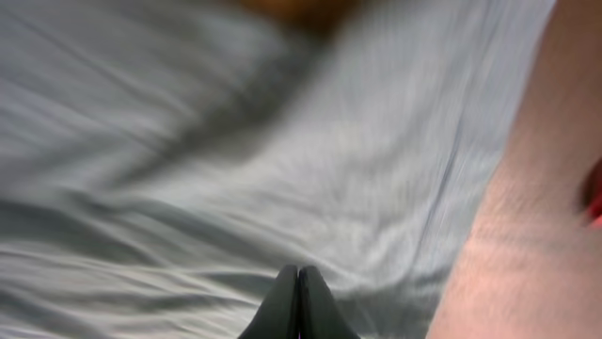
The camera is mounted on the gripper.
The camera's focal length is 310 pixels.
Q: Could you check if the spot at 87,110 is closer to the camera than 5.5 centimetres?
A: no
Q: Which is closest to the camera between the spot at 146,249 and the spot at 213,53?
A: the spot at 213,53
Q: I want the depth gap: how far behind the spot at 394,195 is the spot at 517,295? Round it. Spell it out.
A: three centimetres
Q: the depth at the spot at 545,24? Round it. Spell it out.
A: ten centimetres
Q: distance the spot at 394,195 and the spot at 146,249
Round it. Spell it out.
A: fourteen centimetres
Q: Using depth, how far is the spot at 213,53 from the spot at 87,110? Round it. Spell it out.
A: seven centimetres
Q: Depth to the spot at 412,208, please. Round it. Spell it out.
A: fifteen centimetres
